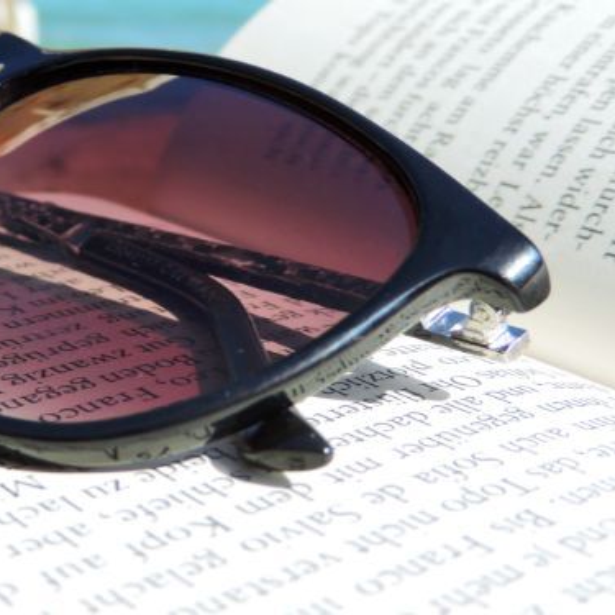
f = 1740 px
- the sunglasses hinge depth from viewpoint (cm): 17.3
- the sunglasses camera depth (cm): 19.7
